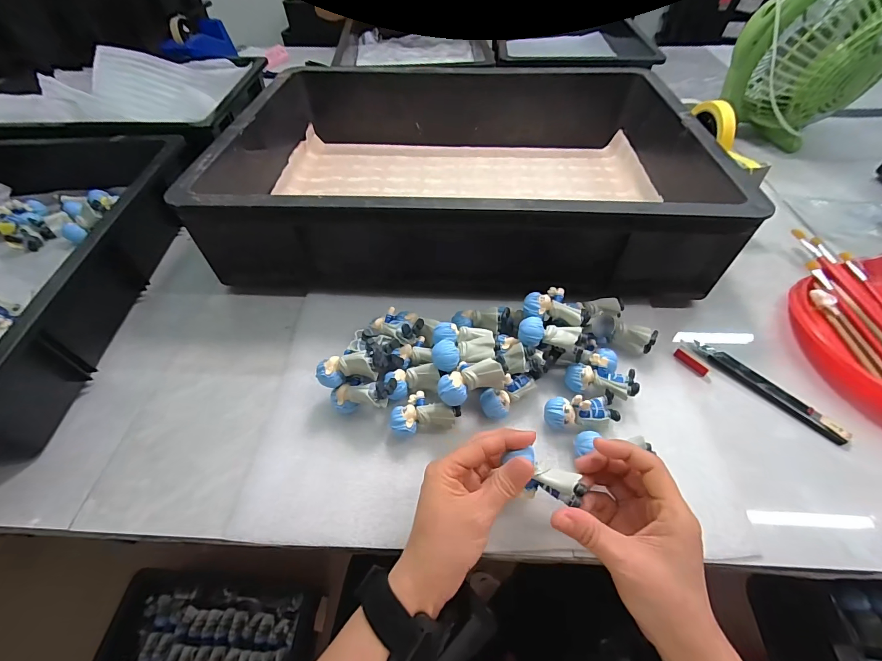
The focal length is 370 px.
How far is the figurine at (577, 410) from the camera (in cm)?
33.3
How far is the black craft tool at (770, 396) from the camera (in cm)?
36.6
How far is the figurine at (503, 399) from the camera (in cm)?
34.5
